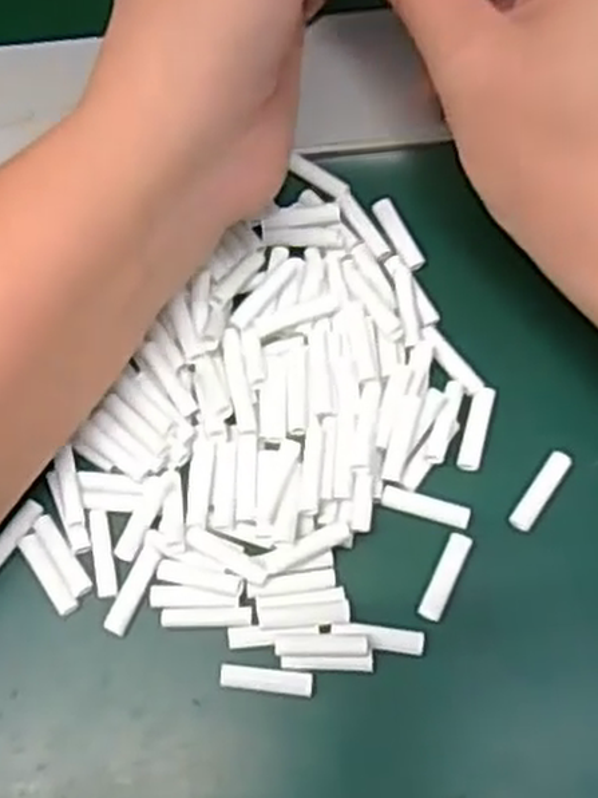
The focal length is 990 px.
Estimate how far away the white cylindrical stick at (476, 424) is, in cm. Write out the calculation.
Opposite edges: (485, 387), (466, 471)
Physical span ≈ 2.3 cm
Apparent span = √((485 - 466)² + (471 - 387)²) = 86 px
Distance = focal length · physical span / apparent span = 990 · 2.3 / 86 = 26.5 cm
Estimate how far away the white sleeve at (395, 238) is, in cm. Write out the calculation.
Opposite edges: (377, 200), (418, 268)
Physical span ≈ 2.2 cm
Apparent span = √((418 - 377)² + (268 - 200)²) = 79 px
Distance = focal length · physical span / apparent span = 990 · 2.2 / 79 = 27.6 cm
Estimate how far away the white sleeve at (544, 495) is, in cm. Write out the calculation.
Opposite edges: (565, 452), (515, 529)
Physical span ≈ 2.4 cm
Apparent span = √((565 - 515)² + (529 - 452)²) = 92 px
Distance = focal length · physical span / apparent span = 990 · 2.4 / 92 = 25.8 cm
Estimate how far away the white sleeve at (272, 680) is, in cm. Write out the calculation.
Opposite edges: (220, 675), (313, 686)
Physical span ≈ 2.3 cm
Apparent span = √((313 - 220)² + (686 - 675)²) = 94 px
Distance = focal length · physical span / apparent span = 990 · 2.3 / 94 = 24.2 cm
